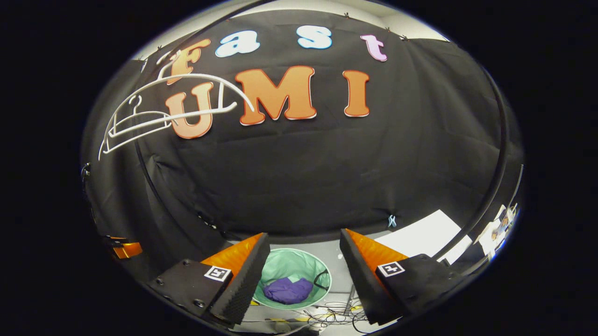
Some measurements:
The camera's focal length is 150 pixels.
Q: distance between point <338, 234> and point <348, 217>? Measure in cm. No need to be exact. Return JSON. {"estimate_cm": 21}
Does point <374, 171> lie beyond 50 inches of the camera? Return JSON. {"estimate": false}
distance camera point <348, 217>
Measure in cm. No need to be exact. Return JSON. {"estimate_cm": 102}
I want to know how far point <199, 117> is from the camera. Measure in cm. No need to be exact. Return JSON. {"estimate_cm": 55}
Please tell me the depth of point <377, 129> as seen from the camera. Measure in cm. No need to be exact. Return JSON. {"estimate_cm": 74}
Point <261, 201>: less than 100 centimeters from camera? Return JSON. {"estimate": true}
